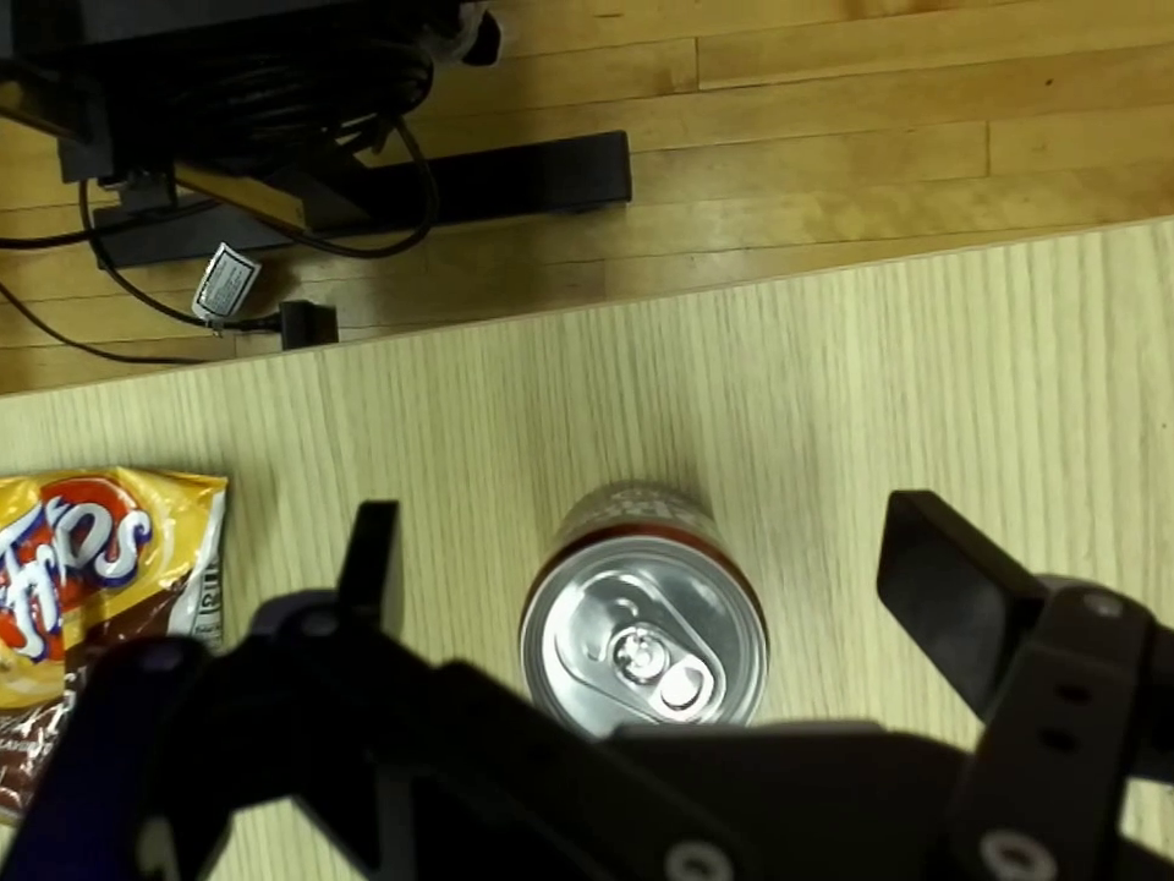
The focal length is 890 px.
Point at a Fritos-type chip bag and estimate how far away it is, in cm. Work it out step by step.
Position in the image: (83, 564)
Endpoints: (6, 820), (110, 468)
Apparent size = √((110 - 6)² + (820 - 468)²) = 367 px
Actual size ≈ 11.5 cm
Depth = focal length × actual size / apparent size = 890 × 11.5 / 367 = 27.9 cm
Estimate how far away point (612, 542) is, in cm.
19.9
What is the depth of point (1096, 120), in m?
0.901
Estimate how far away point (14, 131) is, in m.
1.144
